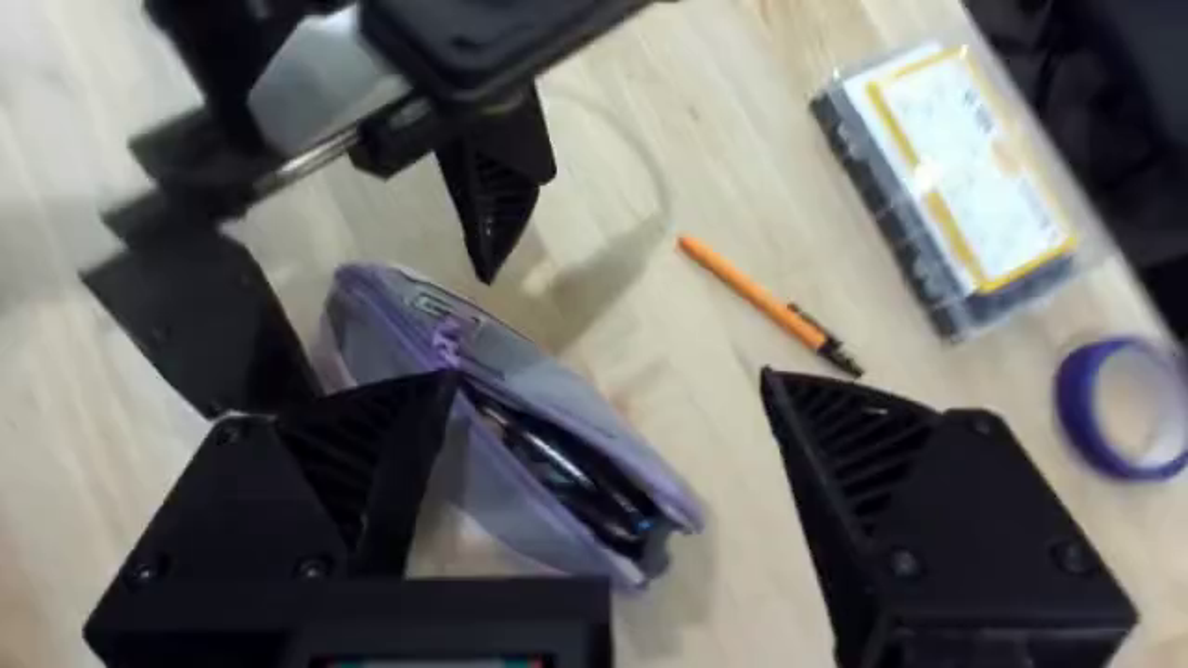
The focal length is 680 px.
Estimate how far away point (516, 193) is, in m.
0.31
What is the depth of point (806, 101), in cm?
48.6
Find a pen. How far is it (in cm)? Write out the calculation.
Location: (761, 299)
Edge pixels: (679, 236), (863, 371)
Span in pixels = √((863 - 679)² + (371 - 236)²) = 228 px
Real span ≈ 14.7 cm
Depth = focal length × real span / span in pixels = 680 × 14.7 / 228 = 43.8 cm
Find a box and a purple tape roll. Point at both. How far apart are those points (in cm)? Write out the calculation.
Box: pixel (947, 169), depth ≈ 45.0 cm
Purple tape roll: pixel (1123, 398), depth ≈ 46.6 cm
Offset in the image plane ≈ 20.1 cm
Depth offset = 46.6 - 45.0 = 1.6 cm
Total distance = √(offset in the image plane² + depth offset²) = √(20.1² + 1.6²) = 20.2 cm
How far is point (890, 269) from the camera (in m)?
0.47
